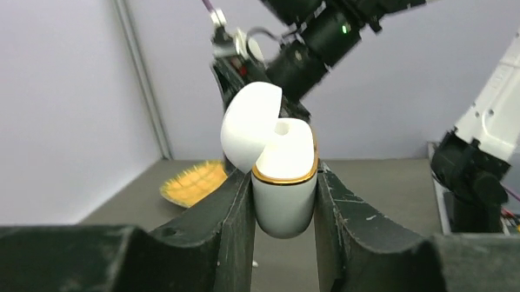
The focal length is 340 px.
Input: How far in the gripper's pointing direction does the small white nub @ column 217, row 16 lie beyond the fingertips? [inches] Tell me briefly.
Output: The small white nub @ column 217, row 16: 11.0 inches.
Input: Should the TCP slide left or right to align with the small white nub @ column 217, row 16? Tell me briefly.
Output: left
